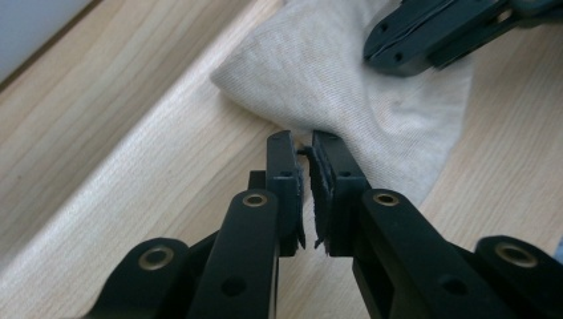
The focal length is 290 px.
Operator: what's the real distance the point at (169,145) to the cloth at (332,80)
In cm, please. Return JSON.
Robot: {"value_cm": 6.6}
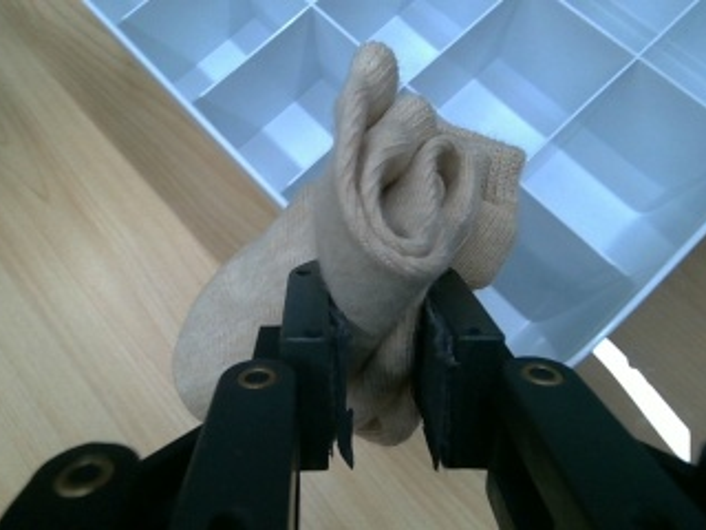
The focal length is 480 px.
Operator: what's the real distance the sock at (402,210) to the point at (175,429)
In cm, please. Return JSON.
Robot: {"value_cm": 20.4}
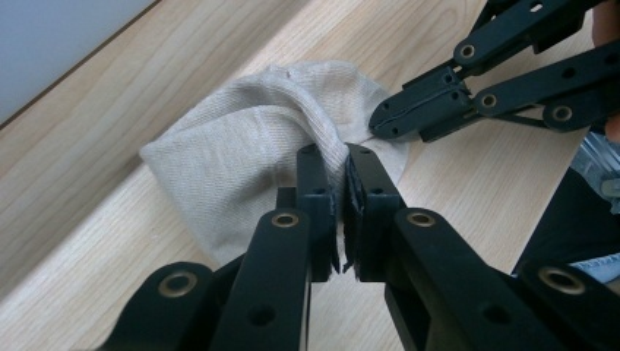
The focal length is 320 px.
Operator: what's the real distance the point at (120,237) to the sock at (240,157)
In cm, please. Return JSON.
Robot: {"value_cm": 6.1}
